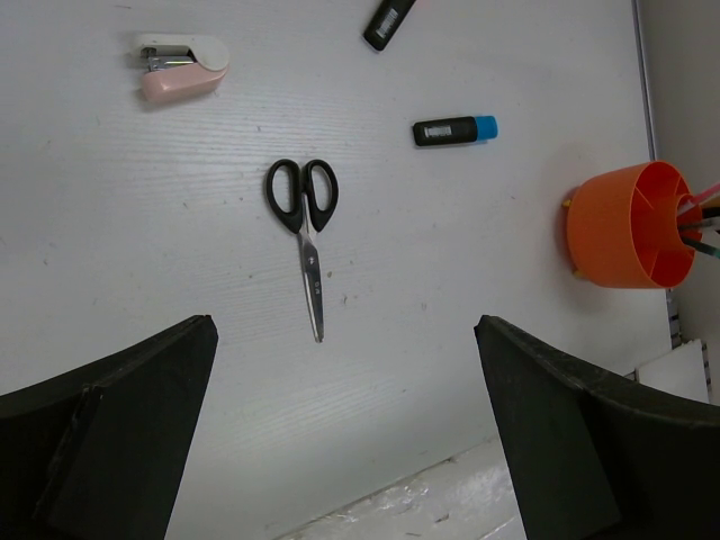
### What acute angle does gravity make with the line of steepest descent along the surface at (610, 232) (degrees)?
3 degrees

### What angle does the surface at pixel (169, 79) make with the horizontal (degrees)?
7 degrees

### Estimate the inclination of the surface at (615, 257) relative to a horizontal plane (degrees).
87 degrees

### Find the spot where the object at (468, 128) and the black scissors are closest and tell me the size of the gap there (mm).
106 millimetres

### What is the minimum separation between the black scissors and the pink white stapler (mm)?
71 millimetres

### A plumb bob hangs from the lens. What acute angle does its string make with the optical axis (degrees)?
30 degrees

